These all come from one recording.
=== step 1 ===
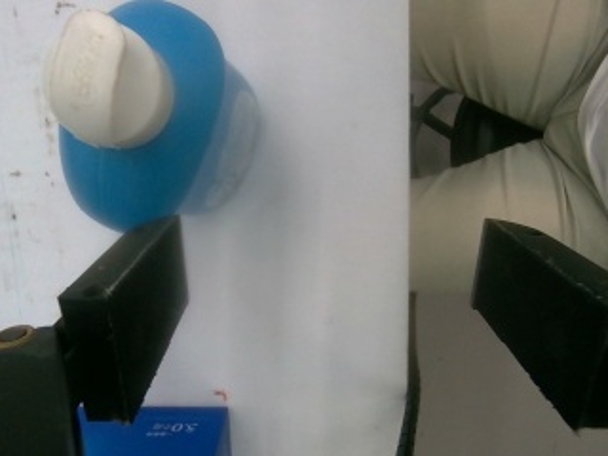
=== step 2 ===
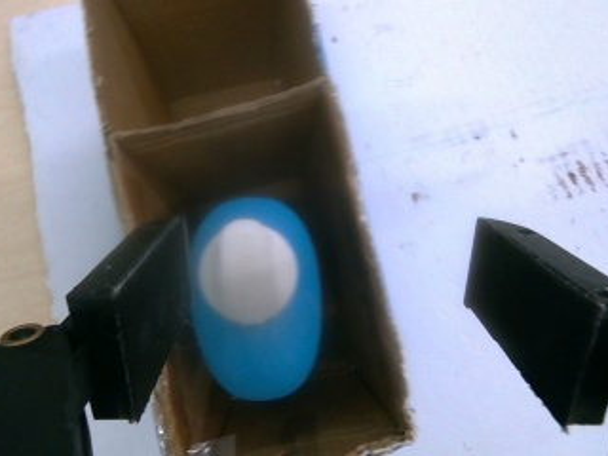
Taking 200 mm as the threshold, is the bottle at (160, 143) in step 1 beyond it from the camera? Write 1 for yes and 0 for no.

0

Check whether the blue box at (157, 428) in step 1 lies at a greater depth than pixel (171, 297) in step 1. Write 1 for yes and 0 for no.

1

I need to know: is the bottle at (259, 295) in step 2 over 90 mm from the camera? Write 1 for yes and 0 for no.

1

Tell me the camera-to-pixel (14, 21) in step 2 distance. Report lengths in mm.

355 mm, roughly.

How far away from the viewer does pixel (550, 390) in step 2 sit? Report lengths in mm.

81 mm, roughly.

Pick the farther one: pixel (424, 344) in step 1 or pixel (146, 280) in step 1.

Pixel (424, 344) in step 1 is further.

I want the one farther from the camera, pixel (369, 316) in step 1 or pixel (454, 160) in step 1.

Pixel (454, 160) in step 1, I'd say.

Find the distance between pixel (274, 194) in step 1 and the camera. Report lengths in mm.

299 mm.

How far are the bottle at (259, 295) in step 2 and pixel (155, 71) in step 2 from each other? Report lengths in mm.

It's about 223 mm.

